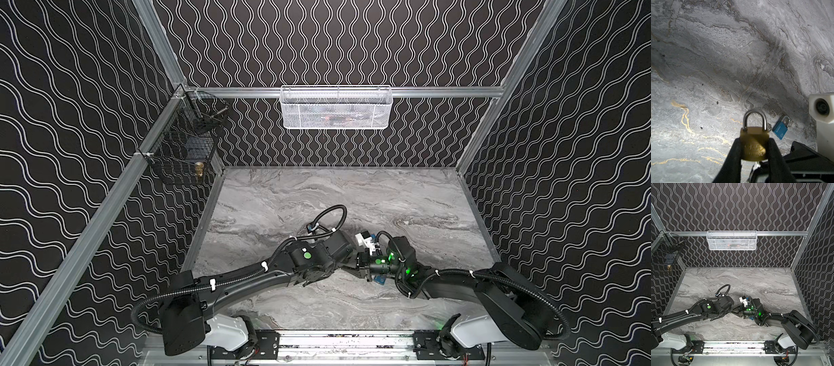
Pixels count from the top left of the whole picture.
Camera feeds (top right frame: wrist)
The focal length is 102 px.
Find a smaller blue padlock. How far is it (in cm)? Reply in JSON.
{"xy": [780, 129], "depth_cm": 27.8}
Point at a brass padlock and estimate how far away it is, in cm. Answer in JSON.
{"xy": [754, 139], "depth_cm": 8.3}
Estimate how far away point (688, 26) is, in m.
0.193
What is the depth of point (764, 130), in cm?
8.9
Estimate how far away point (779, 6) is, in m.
0.289
